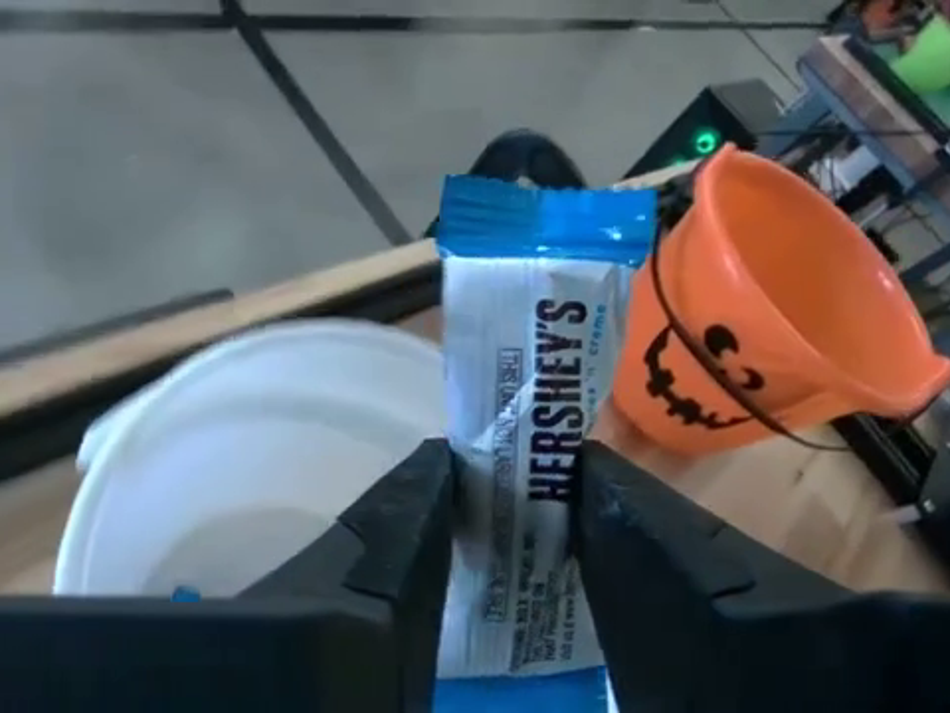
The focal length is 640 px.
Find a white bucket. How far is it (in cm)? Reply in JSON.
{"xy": [250, 444], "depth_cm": 21.9}
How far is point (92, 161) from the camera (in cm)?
136.1
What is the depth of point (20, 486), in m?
0.23
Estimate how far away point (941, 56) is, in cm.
134.7
